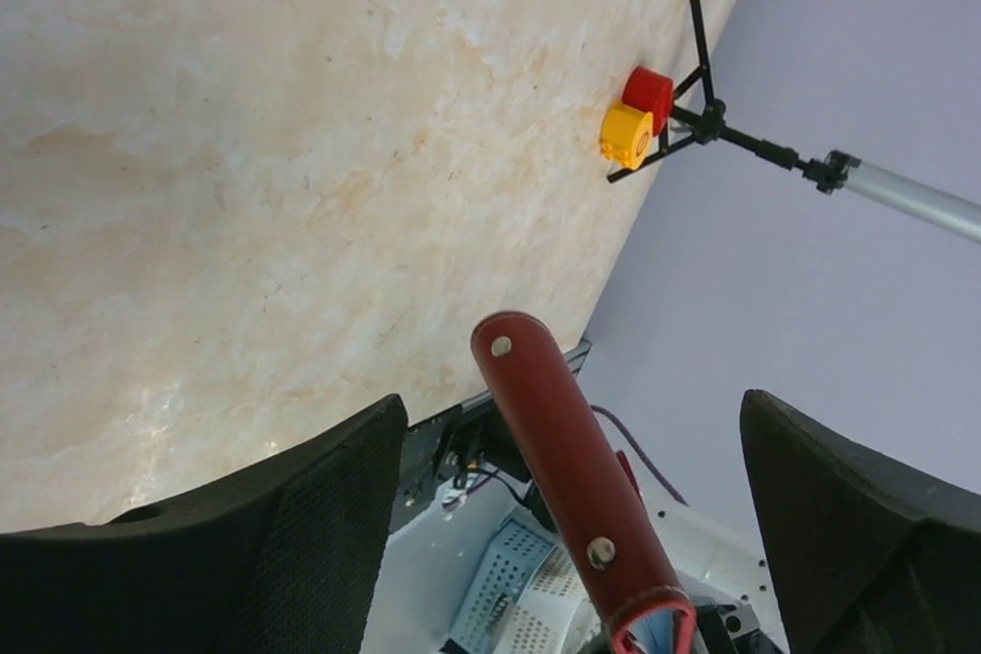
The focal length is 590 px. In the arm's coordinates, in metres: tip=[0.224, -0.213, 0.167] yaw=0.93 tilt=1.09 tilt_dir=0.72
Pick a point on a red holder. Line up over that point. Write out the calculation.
Red holder: pixel (593, 500)
Going straight down, the gripper lands at: (152, 189)
Error right in the picture ≈ -0.018 m, after correcting for the viewing angle (in raw pixels, the point is right of the landing spot)
Error up in the picture ≈ -0.004 m
Picture right, in the arm's axes = (cos(yaw), sin(yaw)) = (cos(0.93), sin(0.93)) = (0.598, 0.802)
Picture up, in the arm's axes = (-sin(yaw), cos(yaw)) = (-0.802, 0.598)
Move = error right × picture right + error up × picture up = -0.018 × (0.598, 0.802) + (-0.004) × (-0.802, 0.598) = (-0.008, -0.017) m
Target = tip + move = (0.224, -0.213) + (-0.008, -0.017) = (0.216, -0.230) m
Distance to move = √((-0.008)² + (-0.017)²) = 0.019 m
Lined up already (within 0.02 m)? 0.019 < 0.02, so yes
